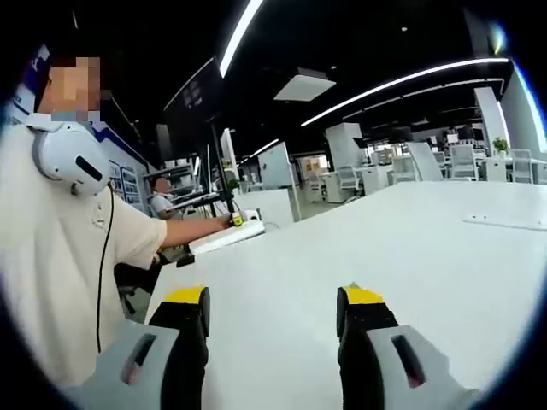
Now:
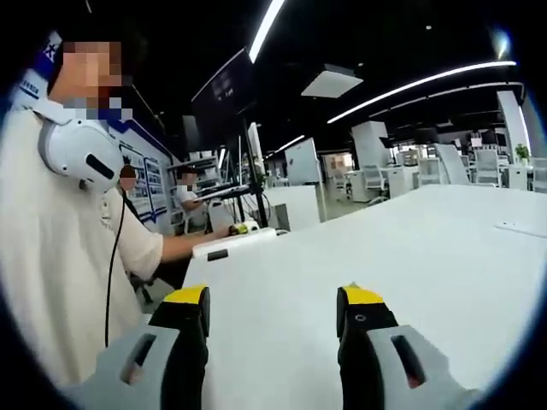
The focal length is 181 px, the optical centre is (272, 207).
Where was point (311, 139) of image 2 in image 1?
[283, 143]
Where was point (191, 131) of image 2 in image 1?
[163, 140]
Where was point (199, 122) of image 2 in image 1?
[171, 131]
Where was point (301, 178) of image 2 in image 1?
[275, 182]
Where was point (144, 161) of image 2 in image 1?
[121, 170]
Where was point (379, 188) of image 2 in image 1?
[354, 188]
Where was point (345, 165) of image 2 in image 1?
[321, 166]
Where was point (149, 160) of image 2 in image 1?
[125, 169]
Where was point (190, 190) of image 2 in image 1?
[165, 198]
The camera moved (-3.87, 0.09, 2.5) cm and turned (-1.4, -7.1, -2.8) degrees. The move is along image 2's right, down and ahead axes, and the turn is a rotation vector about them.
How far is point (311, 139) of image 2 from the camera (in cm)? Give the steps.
Match in image 1: (283, 143)
Lens distortion: small
Without the rotation = (283, 143) rotated by (1.4, 7.1, 2.8) degrees = (309, 138)
Parallax in x = 309 - 311 = -2 px, too small to triangulate
Depth ≈ 223.0 cm
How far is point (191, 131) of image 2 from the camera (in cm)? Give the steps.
Match in image 1: (163, 140)
Lens distortion: too large to triangulate
Depth ≈ 123.7 cm
